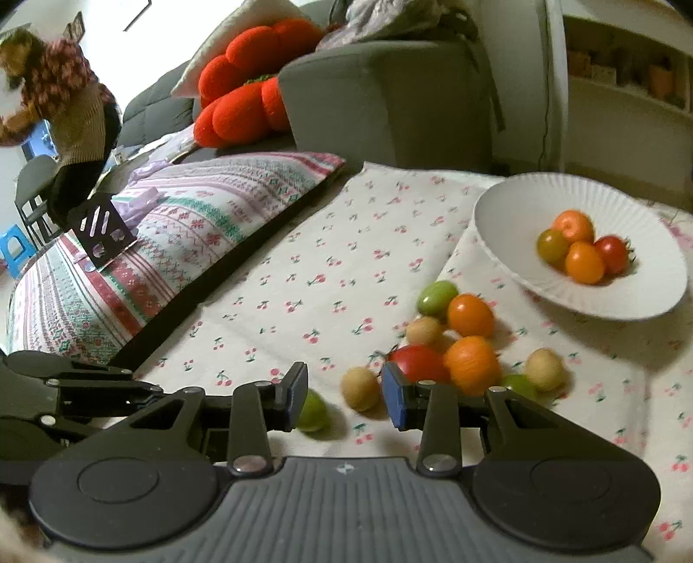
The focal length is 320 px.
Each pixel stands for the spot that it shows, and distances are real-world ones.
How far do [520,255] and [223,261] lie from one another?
0.293 metres

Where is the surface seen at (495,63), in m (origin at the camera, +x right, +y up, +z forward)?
(0.521, 0.799, 0.802)

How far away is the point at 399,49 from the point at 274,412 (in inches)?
18.86

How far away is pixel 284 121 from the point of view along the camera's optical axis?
0.513 meters

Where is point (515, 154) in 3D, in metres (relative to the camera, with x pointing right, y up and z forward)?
(0.636, 0.523, 0.995)

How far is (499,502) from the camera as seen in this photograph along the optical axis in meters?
0.042

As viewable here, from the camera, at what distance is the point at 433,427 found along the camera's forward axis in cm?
7.0

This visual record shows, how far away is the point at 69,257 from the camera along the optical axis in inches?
13.50

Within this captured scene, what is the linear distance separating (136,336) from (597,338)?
0.395 meters

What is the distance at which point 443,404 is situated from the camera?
0.082 m

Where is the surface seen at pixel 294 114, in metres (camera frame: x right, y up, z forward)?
(-0.079, 0.287, 0.451)

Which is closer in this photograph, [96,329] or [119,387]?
[119,387]

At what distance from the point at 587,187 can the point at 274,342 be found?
0.357 metres

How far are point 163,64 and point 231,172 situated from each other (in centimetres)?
202.4

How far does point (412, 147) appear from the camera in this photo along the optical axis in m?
0.436

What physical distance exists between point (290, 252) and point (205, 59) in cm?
62.7

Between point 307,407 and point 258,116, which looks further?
point 258,116

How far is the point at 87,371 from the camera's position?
13.7cm

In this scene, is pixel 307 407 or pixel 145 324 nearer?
pixel 307 407

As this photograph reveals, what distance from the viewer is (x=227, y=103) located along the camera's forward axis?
50.4 centimetres

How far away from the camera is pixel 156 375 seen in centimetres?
24.9

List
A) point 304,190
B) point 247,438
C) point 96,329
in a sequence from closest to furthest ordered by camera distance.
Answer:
point 247,438 → point 96,329 → point 304,190

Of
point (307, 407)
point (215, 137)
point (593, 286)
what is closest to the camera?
point (307, 407)
